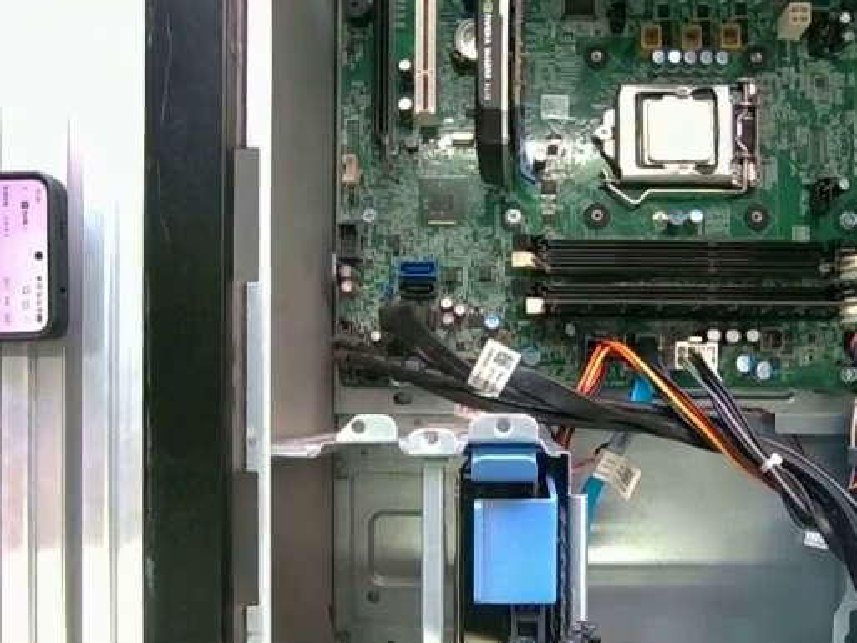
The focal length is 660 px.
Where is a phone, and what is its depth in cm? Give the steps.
Position in the image: (19, 207)
Edge pixels: (21, 172), (21, 339)
Size in the image = 339 - 172 = 167 px
Real size ~ 7.9 cm
Distance = focal length * real size / size in the image = 660 * 7.9 / 167 = 31.2 cm
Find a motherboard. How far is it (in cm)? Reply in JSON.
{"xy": [572, 174], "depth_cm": 30.9}
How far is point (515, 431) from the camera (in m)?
0.166
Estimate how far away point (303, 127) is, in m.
0.255
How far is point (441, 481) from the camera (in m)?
0.169
